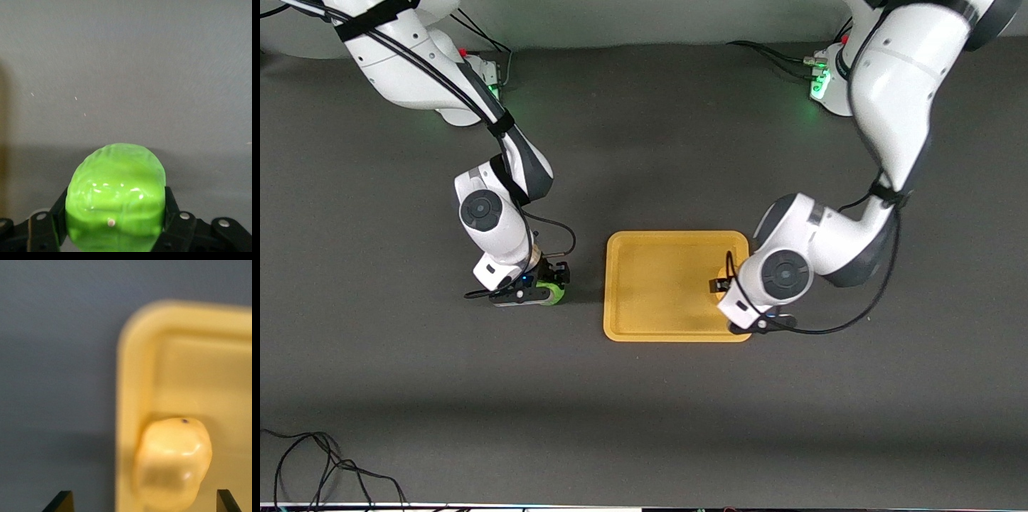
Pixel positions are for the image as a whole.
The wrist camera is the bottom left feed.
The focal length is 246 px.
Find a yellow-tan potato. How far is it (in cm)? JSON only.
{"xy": [174, 463], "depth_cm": 19.3}
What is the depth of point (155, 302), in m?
0.195
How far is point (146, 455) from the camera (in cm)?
19.6
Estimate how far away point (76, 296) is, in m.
0.195
